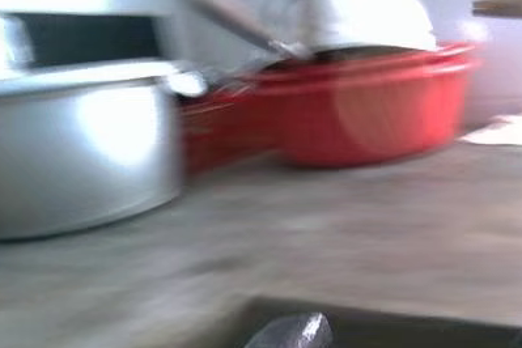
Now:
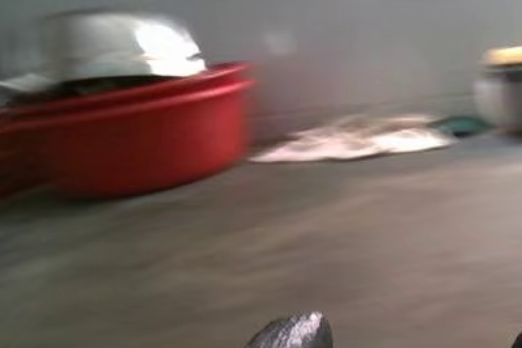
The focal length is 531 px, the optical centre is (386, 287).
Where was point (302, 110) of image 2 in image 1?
[504, 98]
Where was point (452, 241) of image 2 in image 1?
out of view
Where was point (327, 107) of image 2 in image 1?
out of view
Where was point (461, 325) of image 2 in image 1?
out of view
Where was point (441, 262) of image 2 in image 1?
out of view
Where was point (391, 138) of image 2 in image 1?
out of view
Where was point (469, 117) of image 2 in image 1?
out of view
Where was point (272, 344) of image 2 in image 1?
on the gripper
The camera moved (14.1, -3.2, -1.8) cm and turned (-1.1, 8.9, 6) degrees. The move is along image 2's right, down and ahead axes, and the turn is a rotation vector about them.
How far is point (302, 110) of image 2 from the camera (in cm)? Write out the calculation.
In image 1: (504, 98)
Lens distortion: small
With the camera's turn undone = (504, 98) rotated by (1.1, -8.9, -6) degrees = (400, 83)
Shift in x = 400 − 302 = 98 px
Pixels from centre = 400 − 386 = 14 px
Depth = (focal length × move right − pixels from centre × move ahead) ÷ shift = (531 × 14.1 − 14 × (-1.8)) ÷ 98 = (7487.1 − (-25.2)) ÷ 98 = 7512.3 ÷ 98 = 76.7 cm
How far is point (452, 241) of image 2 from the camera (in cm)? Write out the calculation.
In image 1: out of view, so can't triangulate
Depth ≈ 33.8 cm
